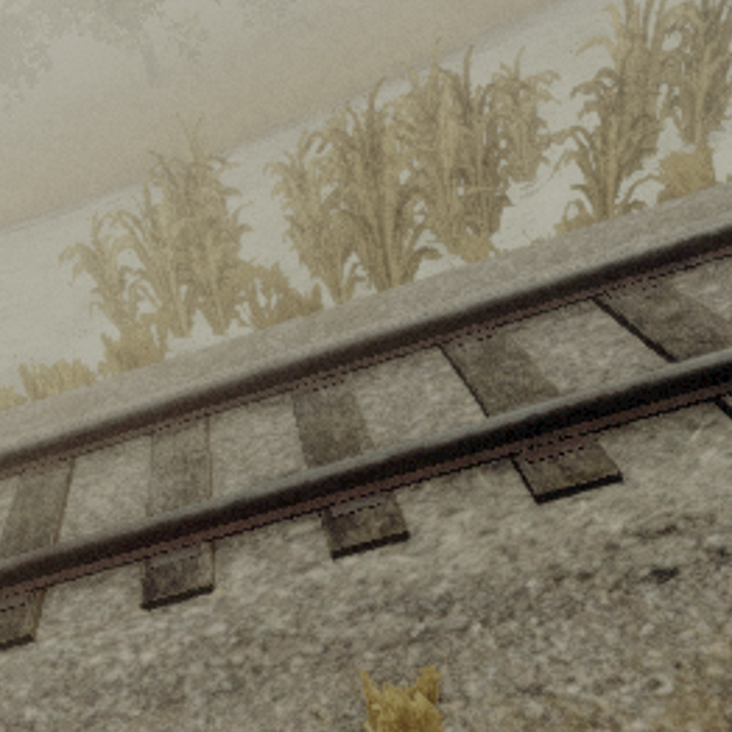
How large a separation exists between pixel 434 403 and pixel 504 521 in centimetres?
134

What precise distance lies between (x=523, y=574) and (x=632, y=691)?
2.49 ft

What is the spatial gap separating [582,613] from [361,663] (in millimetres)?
950

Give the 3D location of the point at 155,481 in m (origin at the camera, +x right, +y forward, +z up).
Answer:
(-1.30, 5.37, -0.71)

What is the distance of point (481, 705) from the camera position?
3.50 meters

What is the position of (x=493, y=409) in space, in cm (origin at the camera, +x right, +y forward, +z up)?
(67, 522, -28)

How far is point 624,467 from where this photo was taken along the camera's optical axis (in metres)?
4.53

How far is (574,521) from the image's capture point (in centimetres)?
426

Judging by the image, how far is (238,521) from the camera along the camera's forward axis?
4.69 meters

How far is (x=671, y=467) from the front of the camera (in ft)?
14.6

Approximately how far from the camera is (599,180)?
8.84 meters

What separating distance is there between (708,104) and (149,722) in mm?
9700

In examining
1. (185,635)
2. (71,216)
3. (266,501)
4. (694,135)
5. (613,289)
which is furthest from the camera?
(71,216)

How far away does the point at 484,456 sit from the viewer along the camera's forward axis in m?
4.75

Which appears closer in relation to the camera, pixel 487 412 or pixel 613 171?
pixel 487 412

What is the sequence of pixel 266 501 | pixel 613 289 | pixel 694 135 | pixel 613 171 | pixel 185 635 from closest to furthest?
pixel 185 635
pixel 266 501
pixel 613 289
pixel 613 171
pixel 694 135

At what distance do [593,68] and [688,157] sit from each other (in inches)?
317

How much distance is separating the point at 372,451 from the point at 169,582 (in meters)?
1.40

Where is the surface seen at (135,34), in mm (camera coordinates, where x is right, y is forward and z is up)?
(-5810, 23353, 7890)

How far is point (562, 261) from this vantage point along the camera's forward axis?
24.5 ft

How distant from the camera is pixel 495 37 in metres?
20.4

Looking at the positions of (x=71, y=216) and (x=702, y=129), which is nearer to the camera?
(x=702, y=129)

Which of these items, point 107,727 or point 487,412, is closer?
point 107,727
